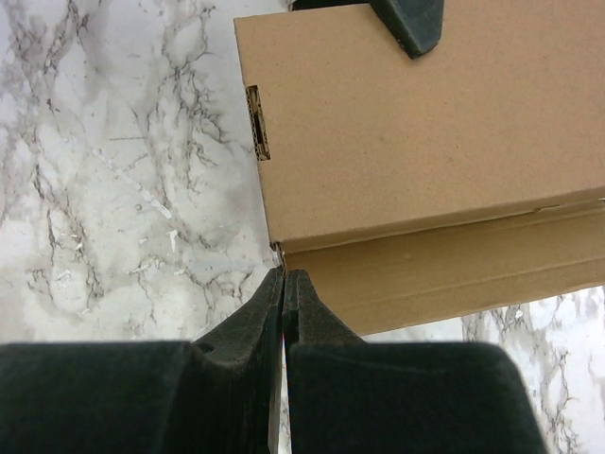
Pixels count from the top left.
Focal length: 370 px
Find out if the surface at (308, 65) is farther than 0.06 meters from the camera Yep
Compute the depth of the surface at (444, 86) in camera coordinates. 0.147 meters
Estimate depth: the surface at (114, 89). 0.343 meters
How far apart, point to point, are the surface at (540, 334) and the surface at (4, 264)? 0.553 meters
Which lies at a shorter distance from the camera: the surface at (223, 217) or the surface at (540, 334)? The surface at (223, 217)
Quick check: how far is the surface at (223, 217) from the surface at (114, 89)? 0.155 meters
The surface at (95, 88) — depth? 0.338 meters
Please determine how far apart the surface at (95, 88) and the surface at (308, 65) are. 0.281 meters
